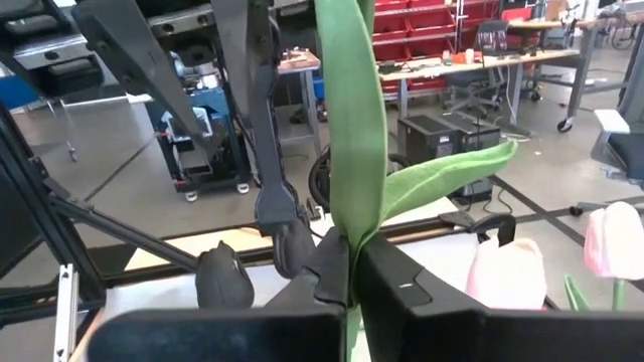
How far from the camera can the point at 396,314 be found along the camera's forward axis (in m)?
0.064

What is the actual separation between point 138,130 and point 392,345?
5.103 m

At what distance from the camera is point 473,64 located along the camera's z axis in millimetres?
2749

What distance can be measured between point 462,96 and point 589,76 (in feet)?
3.777

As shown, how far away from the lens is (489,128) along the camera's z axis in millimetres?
2063

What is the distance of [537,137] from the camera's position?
304.4 centimetres

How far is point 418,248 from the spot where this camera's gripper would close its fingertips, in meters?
0.545

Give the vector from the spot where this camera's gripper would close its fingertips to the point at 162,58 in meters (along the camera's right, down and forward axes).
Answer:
(-0.092, -0.081, 0.053)

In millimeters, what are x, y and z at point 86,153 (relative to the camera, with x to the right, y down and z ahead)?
(-2857, -356, 3873)

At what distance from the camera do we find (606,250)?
0.631ft

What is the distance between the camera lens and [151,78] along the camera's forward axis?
158 mm

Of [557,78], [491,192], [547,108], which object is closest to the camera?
[491,192]

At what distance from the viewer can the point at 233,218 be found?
7.784 ft

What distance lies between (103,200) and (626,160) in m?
3.639

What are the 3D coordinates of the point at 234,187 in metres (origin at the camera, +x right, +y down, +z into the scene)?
(-0.766, 0.040, 2.817)

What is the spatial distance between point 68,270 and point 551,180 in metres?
2.814

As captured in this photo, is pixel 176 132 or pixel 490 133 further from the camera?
pixel 176 132

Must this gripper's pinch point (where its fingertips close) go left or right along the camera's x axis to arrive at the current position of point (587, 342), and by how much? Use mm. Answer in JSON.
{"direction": "right", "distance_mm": 18}

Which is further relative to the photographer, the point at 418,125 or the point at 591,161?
the point at 591,161

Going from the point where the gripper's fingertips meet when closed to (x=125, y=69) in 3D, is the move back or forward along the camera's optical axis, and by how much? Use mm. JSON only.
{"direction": "forward", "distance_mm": 61}

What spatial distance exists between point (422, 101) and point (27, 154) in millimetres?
3840

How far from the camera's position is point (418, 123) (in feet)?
7.512

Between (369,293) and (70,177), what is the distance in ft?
13.575

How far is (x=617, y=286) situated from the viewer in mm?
198

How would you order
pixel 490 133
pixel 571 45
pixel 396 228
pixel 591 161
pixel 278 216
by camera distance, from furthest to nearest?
pixel 571 45 → pixel 591 161 → pixel 490 133 → pixel 396 228 → pixel 278 216

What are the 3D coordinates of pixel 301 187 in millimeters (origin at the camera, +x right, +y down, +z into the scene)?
(-178, 38, 2632)

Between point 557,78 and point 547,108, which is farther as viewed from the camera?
point 547,108
